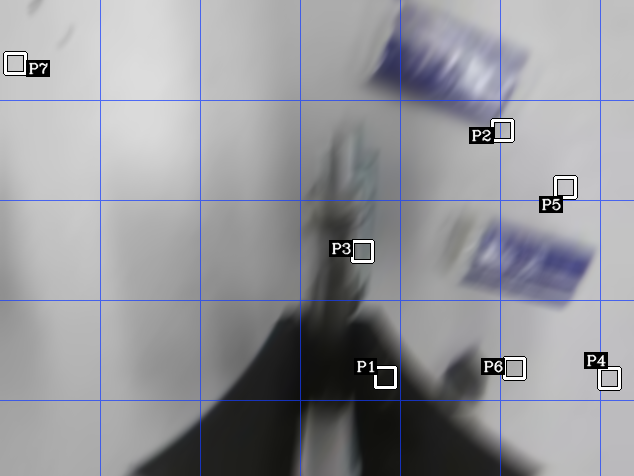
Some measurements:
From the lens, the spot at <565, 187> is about 18.6 centimetres away.
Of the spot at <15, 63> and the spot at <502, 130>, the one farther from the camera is the spot at <502, 130>.
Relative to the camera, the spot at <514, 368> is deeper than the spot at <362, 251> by 2.8 centimetres.
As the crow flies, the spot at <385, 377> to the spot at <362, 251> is 9.6 centimetres.
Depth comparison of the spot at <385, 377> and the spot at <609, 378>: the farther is the spot at <609, 378>.
